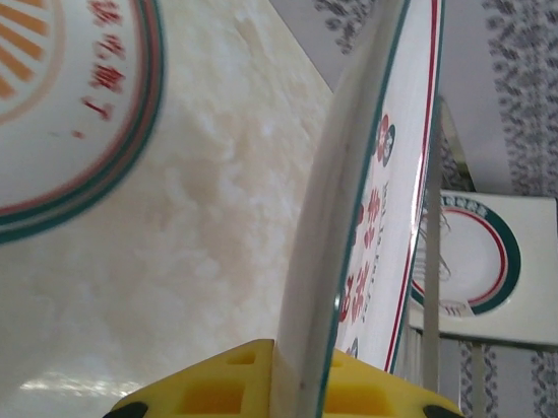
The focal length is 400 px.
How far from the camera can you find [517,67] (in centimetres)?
40.3

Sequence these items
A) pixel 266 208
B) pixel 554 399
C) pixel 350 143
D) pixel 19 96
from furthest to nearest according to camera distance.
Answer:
pixel 554 399
pixel 266 208
pixel 19 96
pixel 350 143

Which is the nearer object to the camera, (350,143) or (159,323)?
(350,143)

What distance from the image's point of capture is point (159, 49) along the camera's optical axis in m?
0.213

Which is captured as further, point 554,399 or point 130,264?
point 554,399

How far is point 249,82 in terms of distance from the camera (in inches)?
13.07

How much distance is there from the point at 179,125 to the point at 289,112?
0.487 feet

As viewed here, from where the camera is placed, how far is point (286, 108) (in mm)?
380

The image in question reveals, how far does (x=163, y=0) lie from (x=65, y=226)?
160 mm

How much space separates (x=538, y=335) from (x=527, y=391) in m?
0.364

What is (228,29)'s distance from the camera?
313 millimetres

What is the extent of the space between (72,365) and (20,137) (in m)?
0.109

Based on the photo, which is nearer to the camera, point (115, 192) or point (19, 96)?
point (19, 96)

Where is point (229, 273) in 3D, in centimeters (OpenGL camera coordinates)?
(-3.6, -4.7, -29.3)

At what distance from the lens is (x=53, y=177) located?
16.4cm

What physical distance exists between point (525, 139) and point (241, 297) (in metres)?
0.433

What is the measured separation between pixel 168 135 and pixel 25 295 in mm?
123

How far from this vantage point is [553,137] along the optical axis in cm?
49.7

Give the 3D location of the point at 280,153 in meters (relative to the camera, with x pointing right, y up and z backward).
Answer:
(0.001, 0.050, -0.364)

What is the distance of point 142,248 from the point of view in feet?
0.755

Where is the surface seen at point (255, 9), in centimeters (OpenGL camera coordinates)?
(-2.0, 17.3, -34.8)

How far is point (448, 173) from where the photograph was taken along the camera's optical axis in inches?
24.18

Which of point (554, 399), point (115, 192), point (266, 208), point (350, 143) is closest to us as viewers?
point (350, 143)
